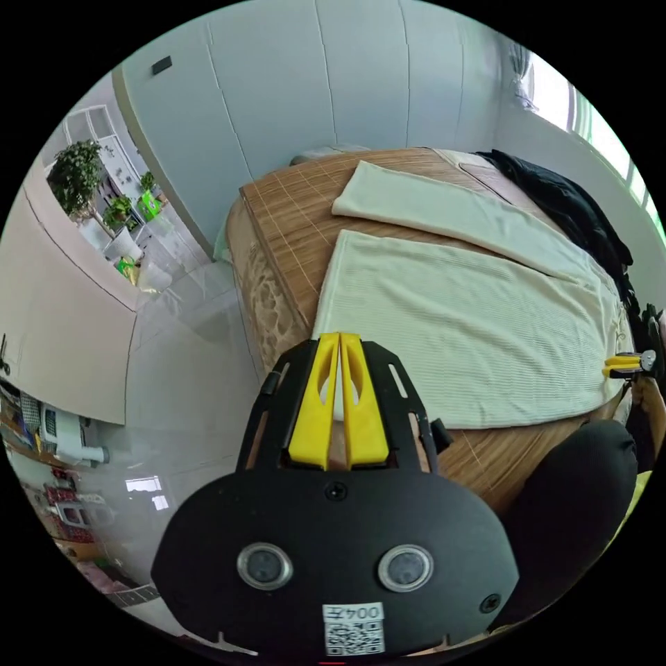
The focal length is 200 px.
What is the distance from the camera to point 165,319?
104.8 cm

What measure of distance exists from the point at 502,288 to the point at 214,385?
1121mm

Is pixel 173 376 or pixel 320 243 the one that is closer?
pixel 320 243

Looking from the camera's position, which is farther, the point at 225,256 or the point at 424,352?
the point at 225,256

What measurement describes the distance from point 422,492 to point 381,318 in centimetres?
22.7

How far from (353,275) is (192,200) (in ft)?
3.841

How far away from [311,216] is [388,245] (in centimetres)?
17.9

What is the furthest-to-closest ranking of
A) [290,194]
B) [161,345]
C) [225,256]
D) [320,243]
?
[161,345] > [225,256] > [290,194] > [320,243]

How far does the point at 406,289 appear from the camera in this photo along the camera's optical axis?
0.886 feet

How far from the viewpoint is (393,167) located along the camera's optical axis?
0.437m

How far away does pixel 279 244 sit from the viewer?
328 mm

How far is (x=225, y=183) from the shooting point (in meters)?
0.775

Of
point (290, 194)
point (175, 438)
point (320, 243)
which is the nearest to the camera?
point (320, 243)

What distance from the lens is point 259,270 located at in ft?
1.067

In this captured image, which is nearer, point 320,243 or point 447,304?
point 447,304

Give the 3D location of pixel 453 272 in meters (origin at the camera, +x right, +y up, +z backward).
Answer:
(0.187, 0.105, -0.273)

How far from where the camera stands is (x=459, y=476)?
0.176 m

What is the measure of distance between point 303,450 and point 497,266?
40.0cm

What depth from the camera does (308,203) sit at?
14.95 inches

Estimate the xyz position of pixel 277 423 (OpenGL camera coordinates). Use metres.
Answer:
(-0.023, -0.033, -0.069)

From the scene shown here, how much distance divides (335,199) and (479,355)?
1.277ft

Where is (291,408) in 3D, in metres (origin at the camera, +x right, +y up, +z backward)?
(-0.018, -0.028, -0.075)

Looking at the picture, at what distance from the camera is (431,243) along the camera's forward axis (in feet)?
0.973
